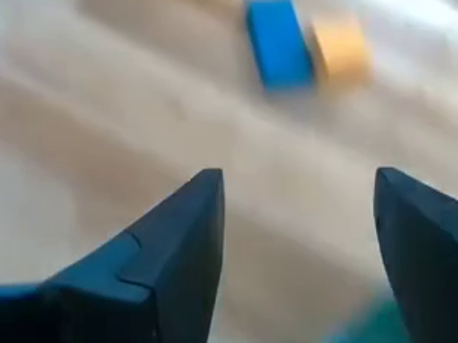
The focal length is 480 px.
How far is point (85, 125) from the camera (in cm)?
26.3
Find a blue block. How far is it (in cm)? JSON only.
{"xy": [284, 64], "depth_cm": 29.2}
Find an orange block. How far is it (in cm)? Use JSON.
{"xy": [341, 49], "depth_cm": 28.5}
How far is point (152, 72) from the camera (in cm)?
28.6
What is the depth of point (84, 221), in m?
0.24
